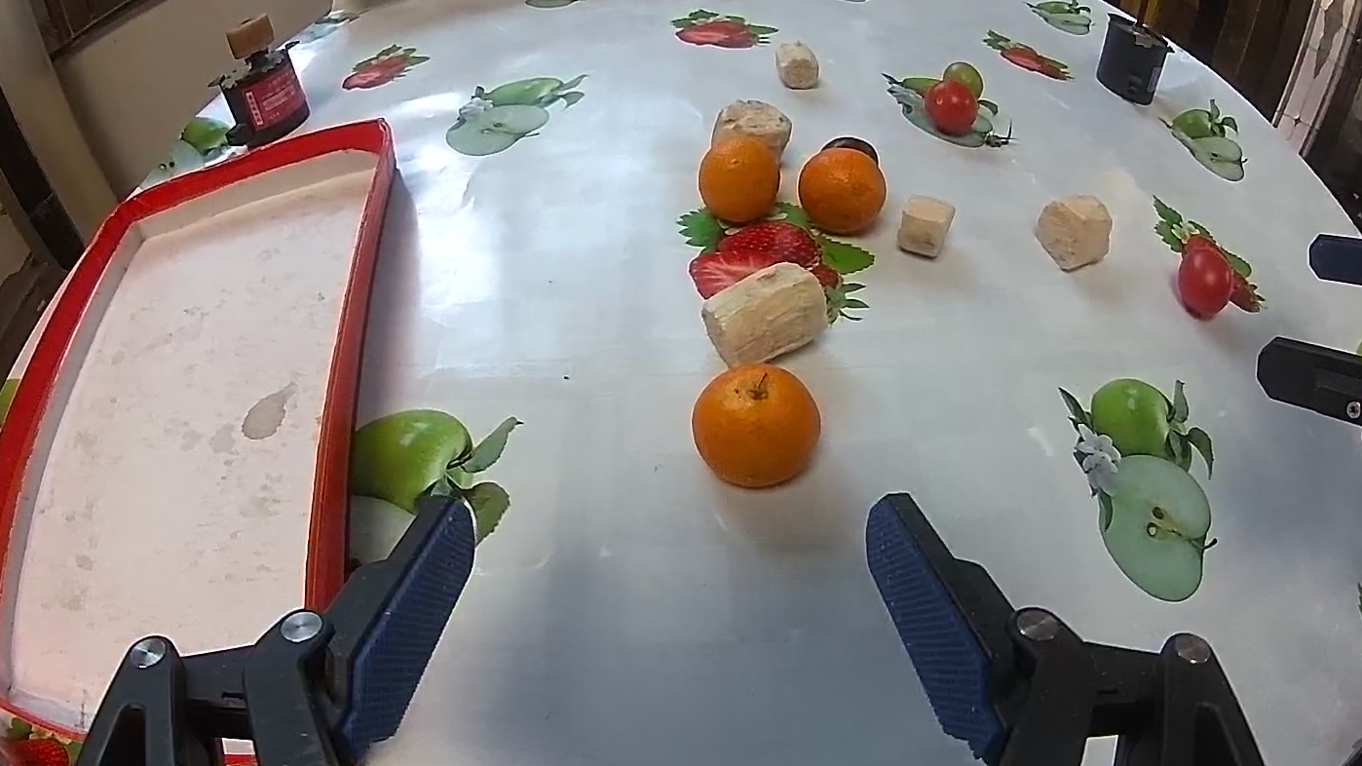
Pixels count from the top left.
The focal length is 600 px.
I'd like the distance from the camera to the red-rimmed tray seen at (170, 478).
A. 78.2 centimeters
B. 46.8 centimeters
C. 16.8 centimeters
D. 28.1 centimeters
C
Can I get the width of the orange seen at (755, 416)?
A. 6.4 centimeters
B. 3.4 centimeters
B
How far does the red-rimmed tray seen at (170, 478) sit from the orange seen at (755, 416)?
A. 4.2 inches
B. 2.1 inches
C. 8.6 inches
C
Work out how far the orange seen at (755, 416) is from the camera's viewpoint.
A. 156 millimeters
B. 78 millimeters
A
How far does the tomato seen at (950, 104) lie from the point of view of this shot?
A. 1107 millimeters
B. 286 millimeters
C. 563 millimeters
B
